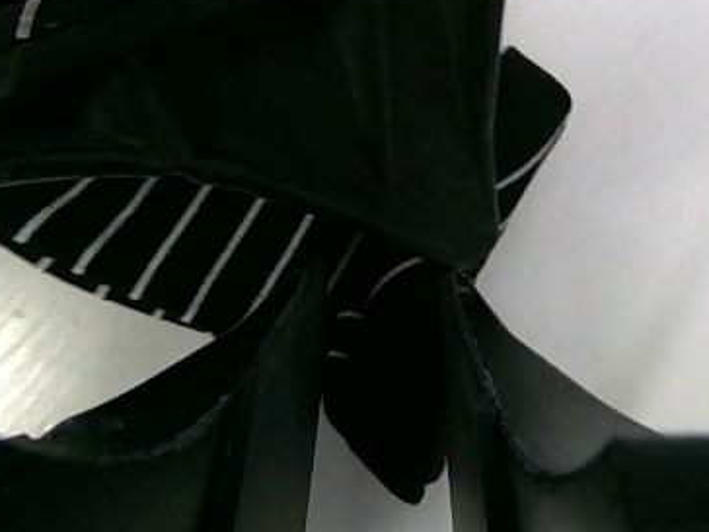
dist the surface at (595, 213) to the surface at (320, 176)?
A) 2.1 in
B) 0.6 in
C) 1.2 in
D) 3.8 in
D)
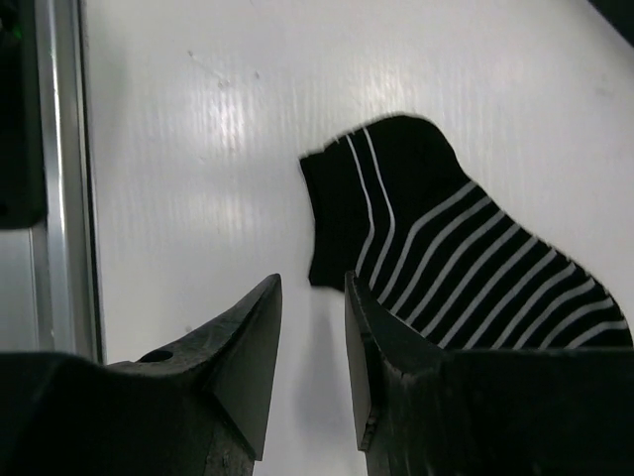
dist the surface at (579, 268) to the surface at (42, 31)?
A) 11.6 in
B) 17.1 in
A)
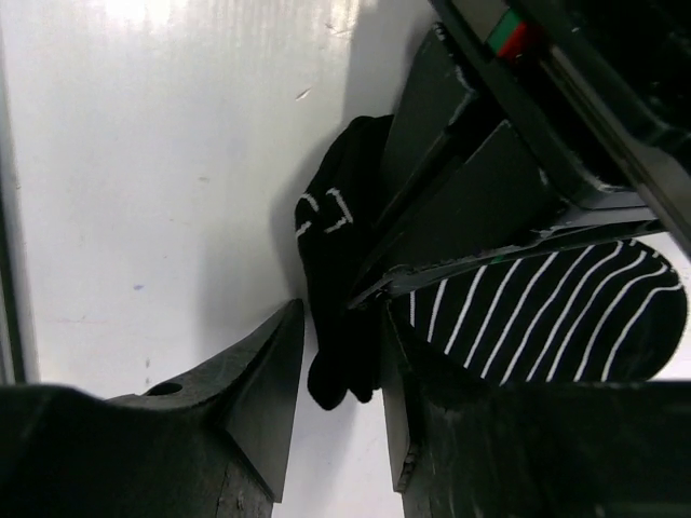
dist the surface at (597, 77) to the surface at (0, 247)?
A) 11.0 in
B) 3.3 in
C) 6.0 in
C)
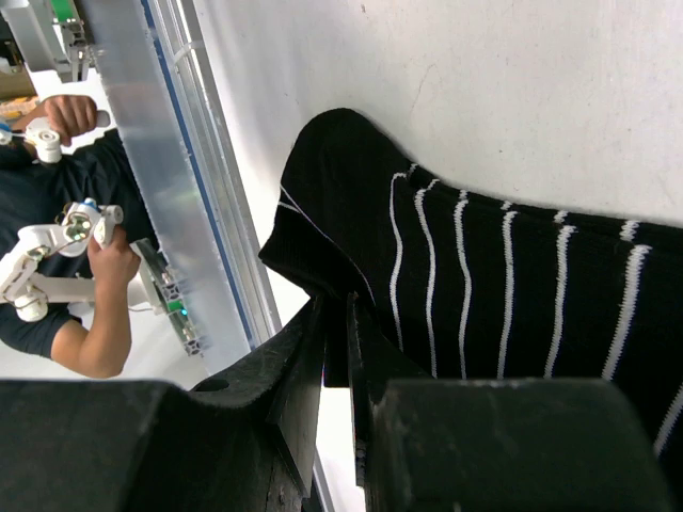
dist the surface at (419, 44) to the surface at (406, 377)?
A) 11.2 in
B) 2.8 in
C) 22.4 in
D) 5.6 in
B)
